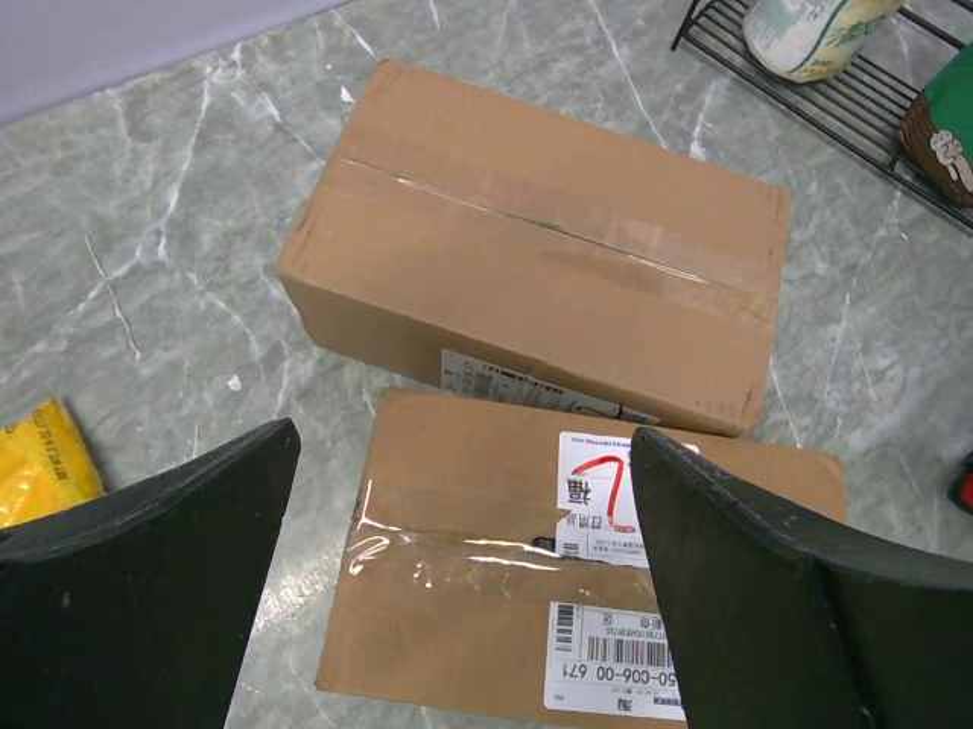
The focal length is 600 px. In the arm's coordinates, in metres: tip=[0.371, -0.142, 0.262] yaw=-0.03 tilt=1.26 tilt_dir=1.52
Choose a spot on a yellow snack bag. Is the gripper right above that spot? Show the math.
Yellow snack bag: at (49, 474)
Going straight down, the gripper lands at: (445, 519)
Gap right in the image ~ -0.226 m
Gap up in the image ~ 0.026 m
Image right, in the arm's axes = (cos(yaw), sin(yaw)) = (cos(-0.03), sin(-0.03)) = (1.000, -0.030)
Image up, in the arm's axes = (-sin(yaw), cos(yaw)) = (0.030, 1.000)
Move = gap right * image right + gap up * image up = -0.226 * (1.000, -0.030) + 0.026 * (0.030, 1.000) = (-0.225, 0.033) m
New position = tip + move = (0.371, -0.142) + (-0.225, 0.033) = (0.146, -0.109) m
Length of the move = sqrt((-0.225)**2 + 0.033**2) = 0.227 m
Lined up (within 0.02 m)? 0.227 >= 0.02, so no
